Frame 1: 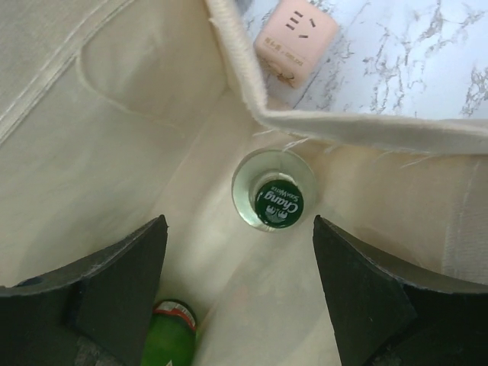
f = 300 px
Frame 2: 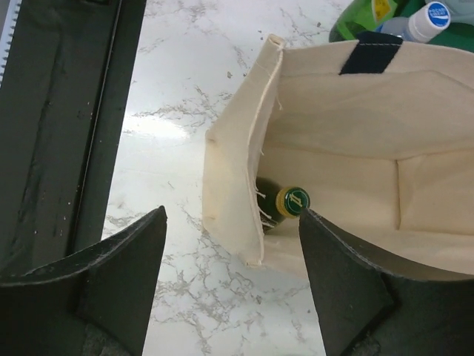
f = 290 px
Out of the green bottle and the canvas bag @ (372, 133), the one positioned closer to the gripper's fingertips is the canvas bag.
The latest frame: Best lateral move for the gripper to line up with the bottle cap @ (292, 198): right.
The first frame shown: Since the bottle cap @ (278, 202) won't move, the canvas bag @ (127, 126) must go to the right in the image to meet it.
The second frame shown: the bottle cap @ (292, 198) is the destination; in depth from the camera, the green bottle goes closer
